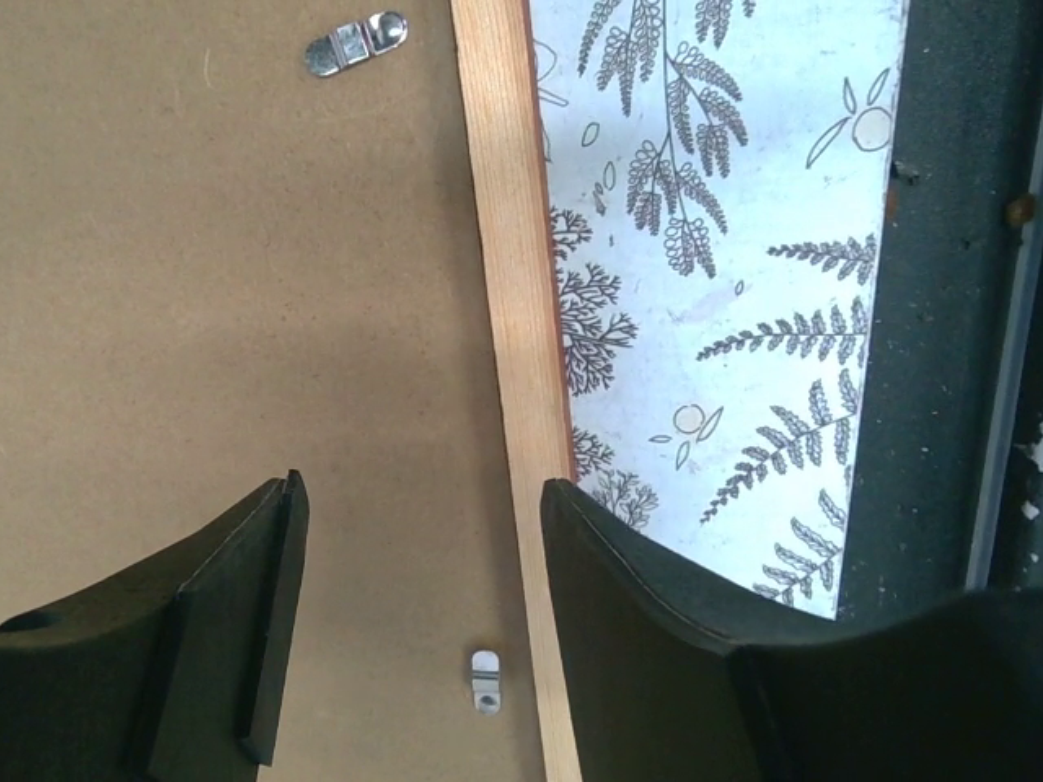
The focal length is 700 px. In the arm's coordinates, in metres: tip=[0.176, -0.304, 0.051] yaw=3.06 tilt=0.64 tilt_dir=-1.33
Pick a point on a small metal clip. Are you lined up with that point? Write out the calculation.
Small metal clip: pixel (484, 676)
Spot straight below the gripper: (453, 441)
Gap right in the picture ≈ 0.009 m
Gap up in the picture ≈ -0.070 m
Picture right, in the arm's axes = (cos(yaw), sin(yaw)) = (cos(3.06), sin(3.06)) = (-0.997, 0.082)
Picture up, in the arm's axes = (-sin(yaw), cos(yaw)) = (-0.082, -0.997)
Move = gap right × picture right + gap up × picture up = 0.009 × (-0.997, 0.082) + (-0.070) × (-0.082, -0.997) = (-0.003, 0.071) m
Target = tip + move = (0.176, -0.304) + (-0.003, 0.071) = (0.173, -0.233) m
Distance to move = √((-0.003)² + 0.071²) = 0.071 m
Lined up (within 0.02 m)? 0.071 ≥ 0.02, so no
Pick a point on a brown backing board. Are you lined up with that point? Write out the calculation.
Brown backing board: pixel (116, 297)
Spot straight below the gripper: (453, 441)
Gap right in the picture ≈ -0.093 m
Gap up in the picture ≈ 0.034 m
Picture right, in the arm's axes = (cos(yaw), sin(yaw)) = (cos(3.06), sin(3.06)) = (-0.997, 0.082)
Picture up, in the arm's axes = (-sin(yaw), cos(yaw)) = (-0.082, -0.997)
Move = gap right × picture right + gap up × picture up = -0.093 × (-0.997, 0.082) + 0.034 × (-0.082, -0.997) = (0.090, -0.042) m
Target = tip + move = (0.176, -0.304) + (0.090, -0.042) = (0.266, -0.346) m
Distance to move = √(0.090² + (-0.042)²) = 0.099 m
Lined up (within 0.02 m)? 0.099 ≥ 0.02, so no
